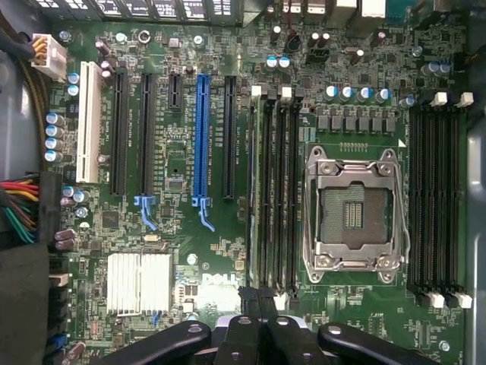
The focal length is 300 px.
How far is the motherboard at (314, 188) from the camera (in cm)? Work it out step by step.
True size ≈ 30.4 cm
Endpoints: (64, 188), (463, 189)
Size in the image = √((463 − 64)² + (189 − 188)²) = 399 px
Distance from the camera = focal length × true size / size in the image = 300 × 30.4 / 399 = 22.9 cm
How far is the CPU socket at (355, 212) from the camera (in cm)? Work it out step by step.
True size ≈ 8.3 cm
Endpoints: (355, 160), (355, 271)
Size in the image = 271 − 160 = 111 px
Distance from the camera = focal length × true size / size in the image = 300 × 8.3 / 111 = 22.4 cm
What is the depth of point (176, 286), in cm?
22.4
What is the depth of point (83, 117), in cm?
21.1
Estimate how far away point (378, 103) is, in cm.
23.3
